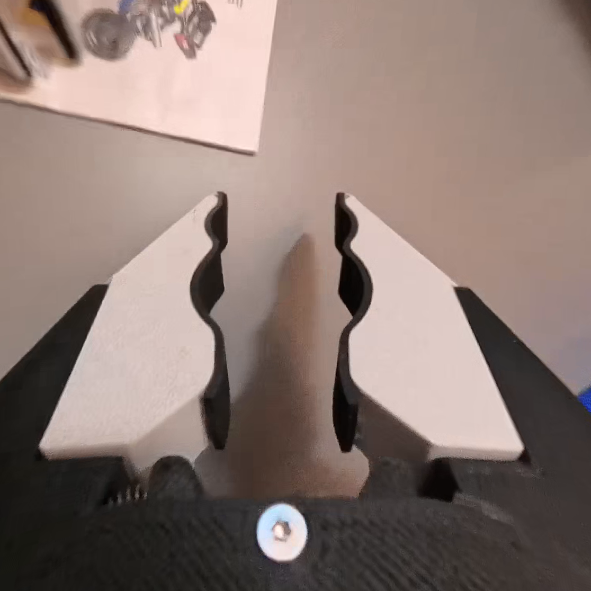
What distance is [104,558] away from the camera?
0.169ft

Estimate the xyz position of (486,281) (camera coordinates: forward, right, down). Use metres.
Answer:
(0.202, 0.088, -0.008)

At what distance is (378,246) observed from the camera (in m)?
0.105

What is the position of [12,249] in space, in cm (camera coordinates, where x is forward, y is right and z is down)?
(14.0, -9.6, -1.7)

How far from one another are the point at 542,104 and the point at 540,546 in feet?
0.754

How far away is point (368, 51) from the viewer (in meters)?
0.184

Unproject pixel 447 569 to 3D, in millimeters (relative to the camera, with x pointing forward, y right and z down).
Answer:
(52, 17, 29)

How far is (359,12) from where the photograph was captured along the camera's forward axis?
0.183 m

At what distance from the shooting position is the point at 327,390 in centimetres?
17.5

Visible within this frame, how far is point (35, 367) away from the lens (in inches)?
2.95

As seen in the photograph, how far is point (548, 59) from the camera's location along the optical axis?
0.720ft

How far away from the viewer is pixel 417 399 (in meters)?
0.073

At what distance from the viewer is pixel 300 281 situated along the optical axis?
0.567ft
